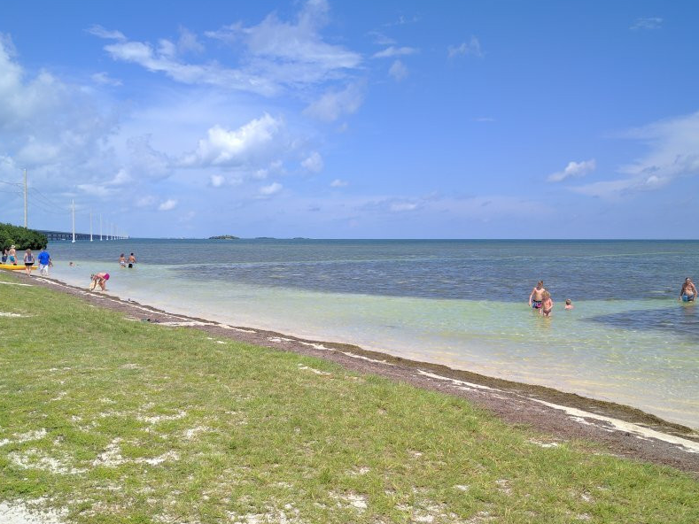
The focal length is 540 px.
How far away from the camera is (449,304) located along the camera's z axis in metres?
29.9

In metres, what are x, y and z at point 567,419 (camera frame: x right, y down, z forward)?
(3.78, 2.73, 9.40)

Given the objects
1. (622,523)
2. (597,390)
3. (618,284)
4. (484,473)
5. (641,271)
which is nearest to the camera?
(622,523)

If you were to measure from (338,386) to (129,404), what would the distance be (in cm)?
365

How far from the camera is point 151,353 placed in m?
12.0

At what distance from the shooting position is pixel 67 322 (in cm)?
1548

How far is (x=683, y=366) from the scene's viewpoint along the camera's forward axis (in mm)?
15283

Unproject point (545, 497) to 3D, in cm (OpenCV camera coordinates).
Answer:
(207, 248, 574)

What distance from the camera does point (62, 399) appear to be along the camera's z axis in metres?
8.17

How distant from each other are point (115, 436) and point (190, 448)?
1055 millimetres

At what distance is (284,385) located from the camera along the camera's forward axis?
32.4ft

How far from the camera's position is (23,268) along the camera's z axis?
1831 inches

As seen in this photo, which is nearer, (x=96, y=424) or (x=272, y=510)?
(x=272, y=510)

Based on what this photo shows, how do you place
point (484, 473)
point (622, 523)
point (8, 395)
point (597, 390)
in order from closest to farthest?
point (622, 523)
point (484, 473)
point (8, 395)
point (597, 390)

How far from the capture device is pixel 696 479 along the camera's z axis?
6.70 m

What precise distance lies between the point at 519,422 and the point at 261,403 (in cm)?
411

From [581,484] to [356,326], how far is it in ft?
53.8

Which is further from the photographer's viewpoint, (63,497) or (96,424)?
(96,424)

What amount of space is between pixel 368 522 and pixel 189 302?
26.6m

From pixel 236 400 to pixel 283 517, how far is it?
12.0ft

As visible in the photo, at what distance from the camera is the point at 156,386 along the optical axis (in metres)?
9.25

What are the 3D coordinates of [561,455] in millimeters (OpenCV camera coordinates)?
(2719, 2484, 6973)

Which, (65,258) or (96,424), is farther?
(65,258)
